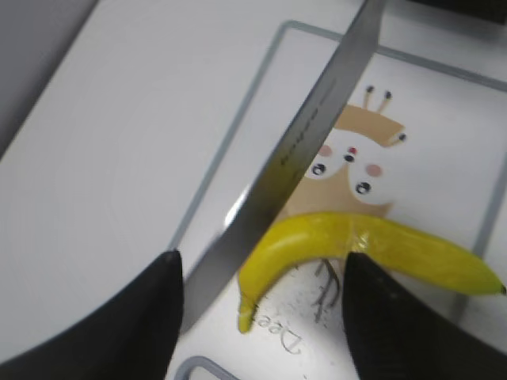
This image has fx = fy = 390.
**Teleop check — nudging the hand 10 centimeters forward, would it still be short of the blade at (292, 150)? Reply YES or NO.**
YES

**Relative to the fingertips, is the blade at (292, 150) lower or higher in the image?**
higher

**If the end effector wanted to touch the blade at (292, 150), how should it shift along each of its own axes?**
3.0 centimeters to the right, 2.5 centimeters down, 23.3 centimeters forward

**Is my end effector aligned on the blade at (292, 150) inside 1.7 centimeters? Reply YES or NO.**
NO

